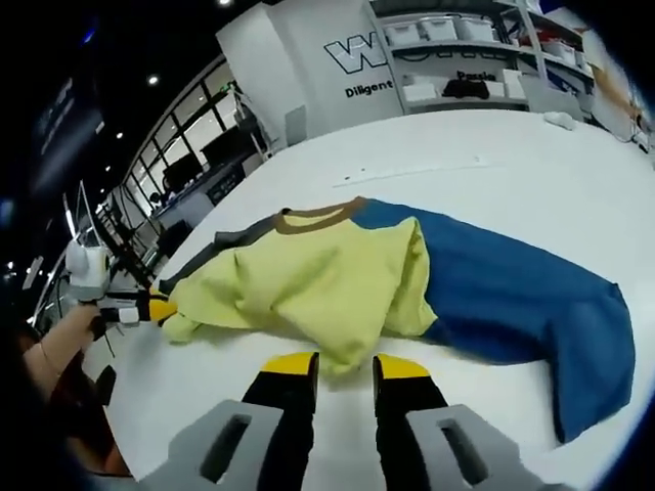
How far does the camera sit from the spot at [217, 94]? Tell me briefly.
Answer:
The z-distance from the camera to the spot at [217, 94] is 2310 mm.
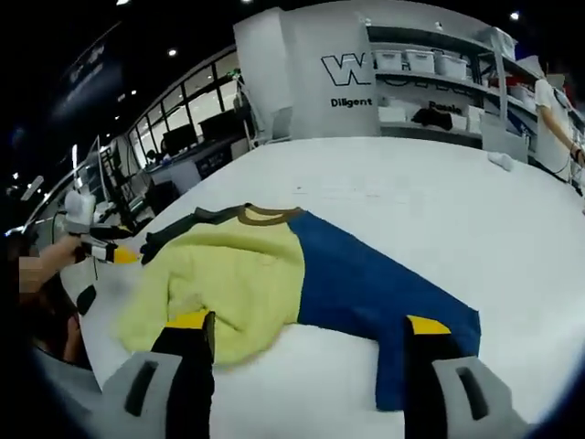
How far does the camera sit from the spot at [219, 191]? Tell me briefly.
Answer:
The z-distance from the camera to the spot at [219, 191] is 538 mm.
